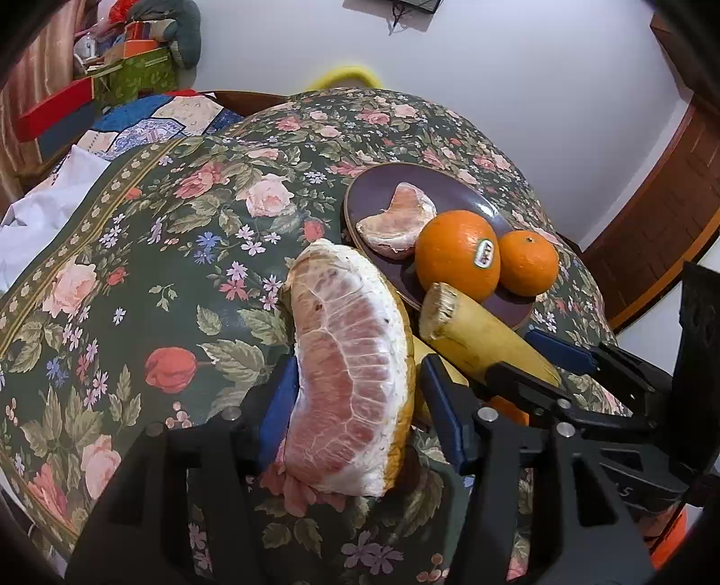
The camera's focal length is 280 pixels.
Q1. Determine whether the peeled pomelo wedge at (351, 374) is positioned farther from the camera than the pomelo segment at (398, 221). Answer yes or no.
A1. No

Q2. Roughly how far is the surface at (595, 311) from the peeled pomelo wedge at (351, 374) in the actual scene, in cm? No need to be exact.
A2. Looks like 39 cm.

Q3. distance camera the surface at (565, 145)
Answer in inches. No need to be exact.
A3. It's roughly 48 in from the lens.

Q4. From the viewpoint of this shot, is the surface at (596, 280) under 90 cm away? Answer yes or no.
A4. No

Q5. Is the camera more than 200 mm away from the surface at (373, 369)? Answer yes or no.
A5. No

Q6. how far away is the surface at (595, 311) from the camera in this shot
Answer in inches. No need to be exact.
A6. Its depth is about 11 in.

